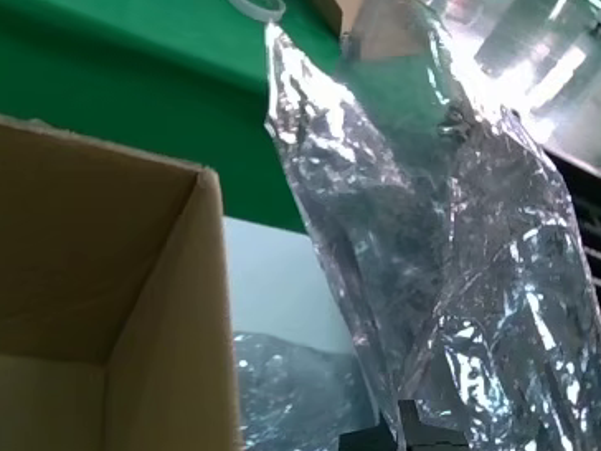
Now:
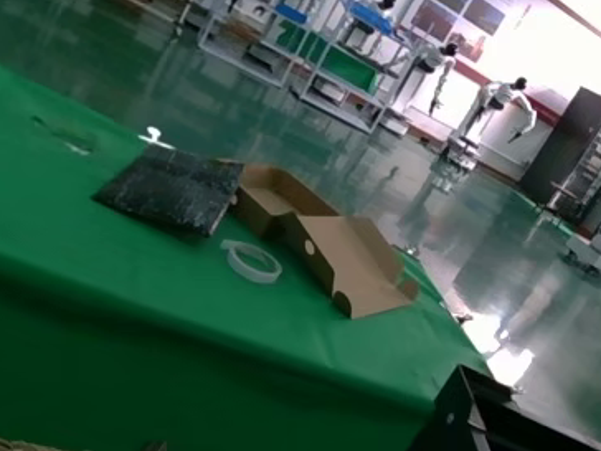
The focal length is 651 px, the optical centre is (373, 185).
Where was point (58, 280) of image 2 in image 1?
[40, 4]
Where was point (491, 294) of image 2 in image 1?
[513, 65]
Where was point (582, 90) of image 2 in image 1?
out of view
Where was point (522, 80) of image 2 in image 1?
out of view
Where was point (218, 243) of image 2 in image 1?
out of view
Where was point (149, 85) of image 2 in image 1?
out of view
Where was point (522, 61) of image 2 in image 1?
out of view
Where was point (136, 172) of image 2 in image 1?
out of view
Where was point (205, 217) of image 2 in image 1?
out of view
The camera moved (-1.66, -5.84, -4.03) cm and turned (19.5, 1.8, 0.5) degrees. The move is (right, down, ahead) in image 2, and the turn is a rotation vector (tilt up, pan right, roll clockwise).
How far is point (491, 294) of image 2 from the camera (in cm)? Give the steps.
In image 1: (513, 65)
Lens distortion: small
Corrected for the turn = (513, 65) rotated by (-19.5, -1.8, -0.5) degrees = (491, 288)
Shift in y = 288 − 294 = -6 px, too small to triangulate
Depth ≈ 457.2 cm
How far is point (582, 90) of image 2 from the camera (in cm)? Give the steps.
In image 1: out of view, so can't triangulate
Depth ≈ 899.2 cm
